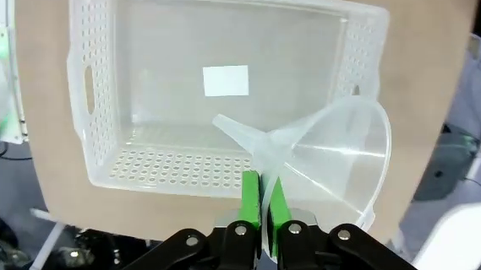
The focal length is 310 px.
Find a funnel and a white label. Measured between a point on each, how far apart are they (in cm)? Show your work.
Funnel: at (329, 157), depth ≈ 18.1 cm
White label: at (223, 81), depth ≈ 34.6 cm
Difference across the image ≈ 10.1 cm
Depth difference = 34.6 - 18.1 = 16.5 cm
Total distance = √(difference across the image² + depth difference²) = √(10.1² + 16.5²) = 19.3 cm
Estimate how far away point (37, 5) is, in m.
0.294
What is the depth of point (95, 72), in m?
0.292
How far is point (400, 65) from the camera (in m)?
0.347
